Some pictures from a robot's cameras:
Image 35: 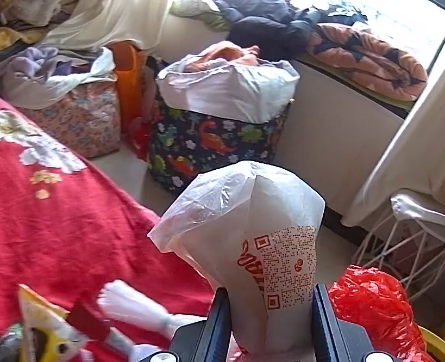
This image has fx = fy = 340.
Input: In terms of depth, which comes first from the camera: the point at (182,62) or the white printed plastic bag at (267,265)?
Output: The white printed plastic bag at (267,265).
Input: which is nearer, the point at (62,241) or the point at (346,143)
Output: The point at (62,241) is closer to the camera.
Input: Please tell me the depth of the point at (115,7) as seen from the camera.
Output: Its depth is about 143.1 centimetres.
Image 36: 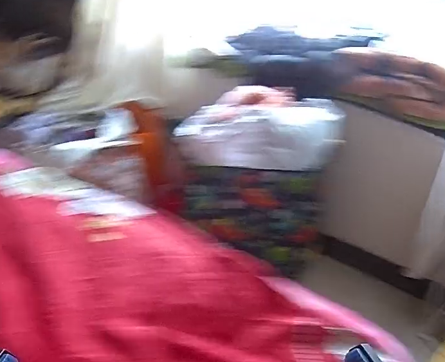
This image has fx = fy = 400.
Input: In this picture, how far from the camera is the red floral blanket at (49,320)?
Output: Roughly 30.5 centimetres from the viewpoint.
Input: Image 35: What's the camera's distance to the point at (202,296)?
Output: Its depth is about 34.5 centimetres.
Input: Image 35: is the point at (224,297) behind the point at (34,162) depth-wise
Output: no
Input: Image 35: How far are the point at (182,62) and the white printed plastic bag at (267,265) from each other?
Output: Roughly 114.1 centimetres.
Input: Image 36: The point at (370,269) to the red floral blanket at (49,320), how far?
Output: Somewhere around 146.8 centimetres.
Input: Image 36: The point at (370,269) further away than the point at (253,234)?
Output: yes
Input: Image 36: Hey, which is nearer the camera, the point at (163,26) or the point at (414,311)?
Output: The point at (414,311).
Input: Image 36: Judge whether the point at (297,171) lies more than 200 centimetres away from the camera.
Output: no
